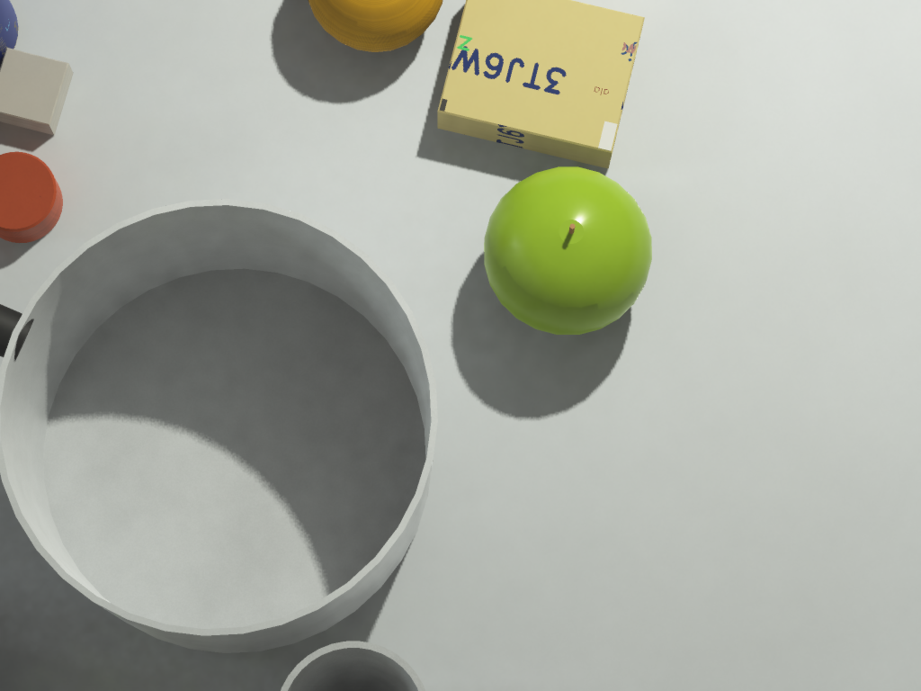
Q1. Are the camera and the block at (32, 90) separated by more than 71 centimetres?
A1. Yes.

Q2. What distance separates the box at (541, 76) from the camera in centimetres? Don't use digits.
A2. One hundred thirty-one centimetres.

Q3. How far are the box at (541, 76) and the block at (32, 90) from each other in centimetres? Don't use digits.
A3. Twenty-five centimetres.

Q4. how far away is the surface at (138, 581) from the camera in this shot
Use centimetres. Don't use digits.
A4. One hundred twenty-eight centimetres.

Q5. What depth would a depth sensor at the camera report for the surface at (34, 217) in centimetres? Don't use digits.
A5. One hundred thirty centimetres.

